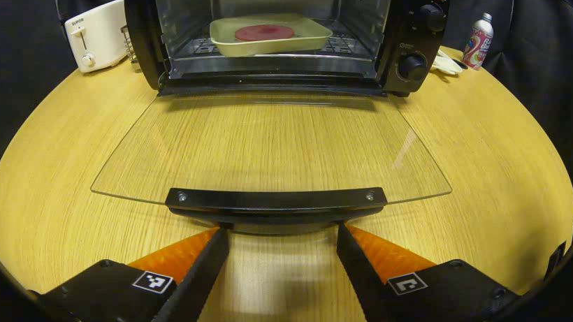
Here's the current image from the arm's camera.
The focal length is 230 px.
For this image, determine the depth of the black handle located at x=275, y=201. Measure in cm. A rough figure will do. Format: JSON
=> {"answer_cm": 13}
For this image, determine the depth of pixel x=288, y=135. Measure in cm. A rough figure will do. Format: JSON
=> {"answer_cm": 22}
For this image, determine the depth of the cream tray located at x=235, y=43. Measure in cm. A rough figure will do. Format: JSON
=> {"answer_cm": 20}
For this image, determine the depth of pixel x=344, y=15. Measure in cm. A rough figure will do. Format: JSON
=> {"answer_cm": 30}
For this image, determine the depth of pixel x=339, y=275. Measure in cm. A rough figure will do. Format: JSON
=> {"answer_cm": 14}
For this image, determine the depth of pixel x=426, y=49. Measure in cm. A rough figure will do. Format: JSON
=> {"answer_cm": 18}
